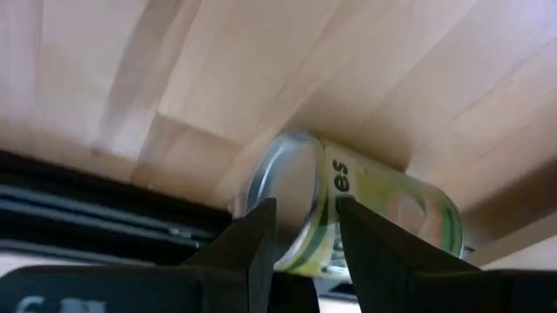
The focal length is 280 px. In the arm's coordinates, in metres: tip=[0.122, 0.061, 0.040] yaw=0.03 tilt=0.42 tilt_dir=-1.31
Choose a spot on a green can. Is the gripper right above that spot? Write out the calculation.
Green can: at (310, 170)
Where the gripper would land: (306, 206)
Error right in the picture ≈ 0.006 m
Error up in the picture ≈ -0.002 m
Picture right, in the arm's axes = (cos(yaw), sin(yaw)) = (cos(0.03), sin(0.03)) = (1.000, 0.030)
Picture up, in the arm's axes = (-sin(yaw), cos(yaw)) = (-0.030, 1.000)
Move = error right × picture right + error up × picture up = 0.006 × (1.000, 0.030) + (-0.002) × (-0.030, 1.000) = (0.006, -0.002) m
Target = tip + move = (0.122, 0.061) + (0.006, -0.002) = (0.128, 0.059) m
Length of the move = √(0.006² + (-0.002)²) = 0.006 m
Lined up (within 0.02 m)? 0.006 < 0.02, so yes
